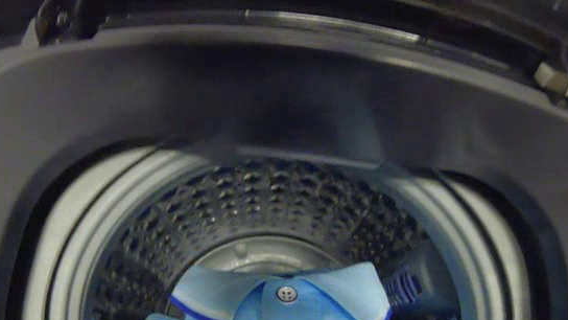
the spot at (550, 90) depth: 12.4 centimeters
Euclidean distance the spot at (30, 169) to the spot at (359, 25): 17.1 centimeters
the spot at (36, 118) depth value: 12.8 centimeters
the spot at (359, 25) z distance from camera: 13.1 centimeters
